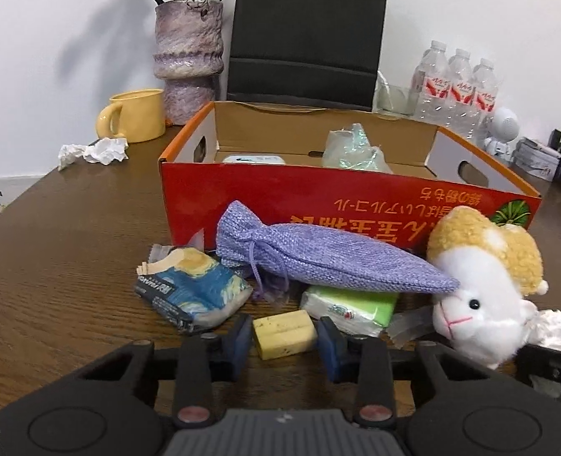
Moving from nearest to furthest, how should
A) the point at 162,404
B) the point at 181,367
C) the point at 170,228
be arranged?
the point at 181,367 → the point at 162,404 → the point at 170,228

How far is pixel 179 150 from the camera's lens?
229 millimetres

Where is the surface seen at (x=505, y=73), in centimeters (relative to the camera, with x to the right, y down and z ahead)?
(52.9, -37.7, 52.7)

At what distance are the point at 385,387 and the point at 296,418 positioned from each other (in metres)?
0.026

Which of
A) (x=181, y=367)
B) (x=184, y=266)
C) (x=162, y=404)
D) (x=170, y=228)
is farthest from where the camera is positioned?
(x=170, y=228)

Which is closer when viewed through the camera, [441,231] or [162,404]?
[162,404]

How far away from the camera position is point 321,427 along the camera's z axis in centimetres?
5.3

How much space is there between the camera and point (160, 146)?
17.30 inches

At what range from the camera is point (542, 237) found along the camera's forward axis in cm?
30.3

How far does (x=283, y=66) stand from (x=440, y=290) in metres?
0.462

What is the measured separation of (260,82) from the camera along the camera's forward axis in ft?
1.624

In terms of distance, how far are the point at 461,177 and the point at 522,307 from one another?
26.3cm

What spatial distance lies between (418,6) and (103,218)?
0.680m

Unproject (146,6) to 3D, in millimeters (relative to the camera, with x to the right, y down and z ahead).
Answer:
(-292, -488, 505)

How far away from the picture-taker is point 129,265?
0.211 m

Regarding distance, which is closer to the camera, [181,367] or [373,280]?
[181,367]

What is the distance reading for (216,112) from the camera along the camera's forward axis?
0.386 m

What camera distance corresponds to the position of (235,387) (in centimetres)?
14.0

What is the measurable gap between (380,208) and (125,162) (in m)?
0.340

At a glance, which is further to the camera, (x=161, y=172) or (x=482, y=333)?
(x=161, y=172)

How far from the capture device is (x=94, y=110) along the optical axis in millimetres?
627

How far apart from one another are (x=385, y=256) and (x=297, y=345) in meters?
0.068

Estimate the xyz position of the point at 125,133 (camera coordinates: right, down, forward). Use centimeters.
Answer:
(-25.0, -15.5, 44.2)
